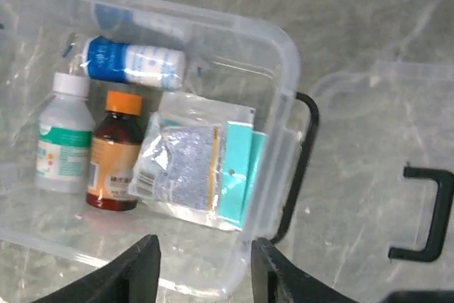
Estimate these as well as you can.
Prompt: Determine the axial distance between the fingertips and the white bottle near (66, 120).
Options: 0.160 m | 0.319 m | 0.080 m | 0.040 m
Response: 0.160 m

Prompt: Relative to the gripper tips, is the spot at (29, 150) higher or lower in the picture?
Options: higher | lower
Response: higher

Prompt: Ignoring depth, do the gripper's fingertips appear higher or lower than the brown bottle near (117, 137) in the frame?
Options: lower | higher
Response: lower

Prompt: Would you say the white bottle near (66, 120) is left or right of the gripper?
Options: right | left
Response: left

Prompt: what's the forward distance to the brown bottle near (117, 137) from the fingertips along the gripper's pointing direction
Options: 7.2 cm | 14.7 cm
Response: 14.7 cm

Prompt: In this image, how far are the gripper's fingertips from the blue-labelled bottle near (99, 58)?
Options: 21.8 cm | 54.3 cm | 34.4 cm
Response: 21.8 cm

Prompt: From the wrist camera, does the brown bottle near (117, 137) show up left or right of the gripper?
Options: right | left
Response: left

